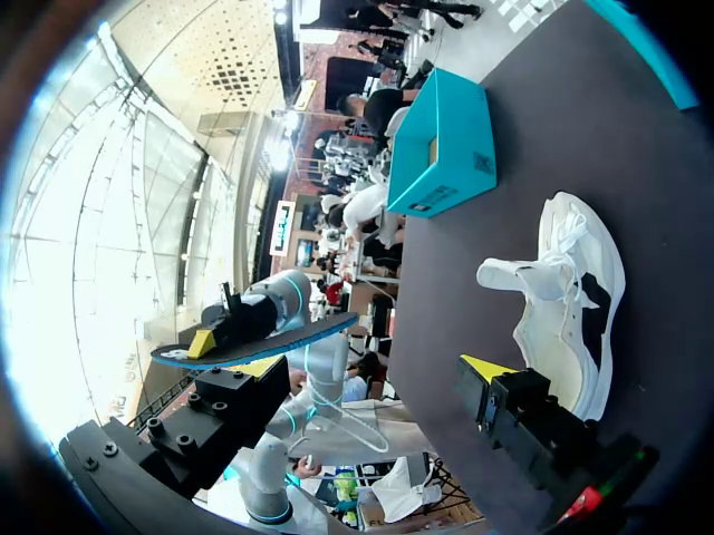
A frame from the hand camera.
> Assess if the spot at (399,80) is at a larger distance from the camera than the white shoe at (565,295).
yes
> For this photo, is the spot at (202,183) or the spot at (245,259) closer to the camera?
the spot at (202,183)
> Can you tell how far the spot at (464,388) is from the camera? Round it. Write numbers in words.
ten centimetres
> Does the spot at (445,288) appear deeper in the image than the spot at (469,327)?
yes
